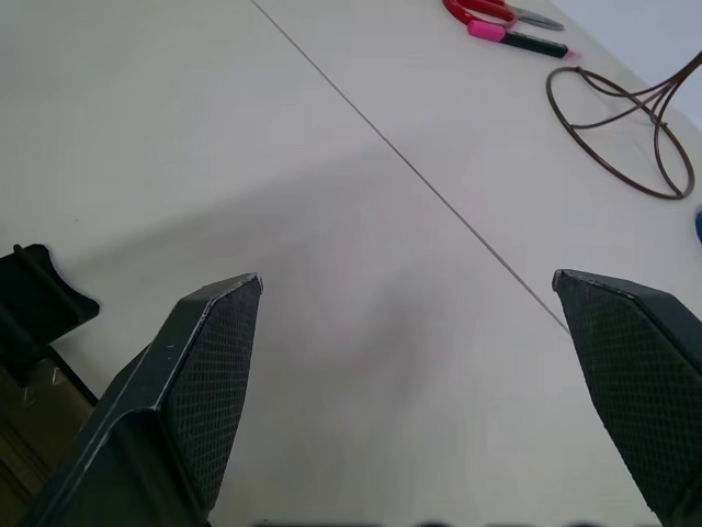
Find the depth of the surface at column 234, row 15. In millimetres, please. Roughly is fine.
Answer:
around 258 mm
Please compute the straight-line distance between the surface at column 234, row 15 and the surface at column 34, row 270. In millimetres, please. Roughly is fine.
Answer:
around 197 mm
How far apart, point to point, are the surface at column 403, row 360 and the surface at column 436, row 165? In millimetres, please. Roughly is fine.
Answer:
around 131 mm
Find the depth of the surface at column 599, row 290. In millimetres, please. Roughly is fine.
Answer:
around 84 mm
Which is nearest the camera out of the surface at column 436, row 165 and the surface at column 34, row 270?
Answer:
the surface at column 34, row 270
